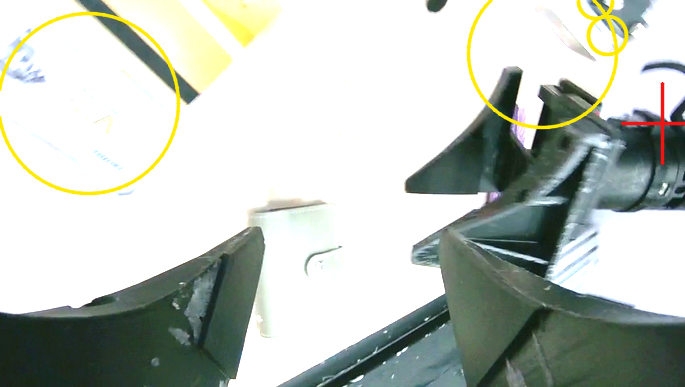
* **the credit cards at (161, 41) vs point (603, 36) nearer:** point (603, 36)
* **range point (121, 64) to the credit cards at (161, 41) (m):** 0.029
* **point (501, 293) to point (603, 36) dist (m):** 0.164
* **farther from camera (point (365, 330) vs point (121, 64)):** point (365, 330)
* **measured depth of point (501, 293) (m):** 0.085
